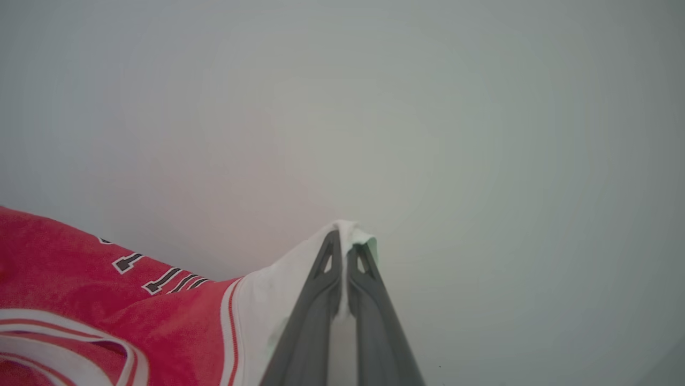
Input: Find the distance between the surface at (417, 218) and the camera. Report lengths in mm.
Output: About 201 mm.
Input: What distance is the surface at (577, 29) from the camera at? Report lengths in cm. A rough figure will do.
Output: About 17 cm.
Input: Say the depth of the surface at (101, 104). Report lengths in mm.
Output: About 227 mm.
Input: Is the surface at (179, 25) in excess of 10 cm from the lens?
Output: Yes.
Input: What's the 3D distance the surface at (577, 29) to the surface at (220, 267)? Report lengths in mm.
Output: About 350 mm.
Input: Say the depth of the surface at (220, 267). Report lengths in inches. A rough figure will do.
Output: About 10 in.
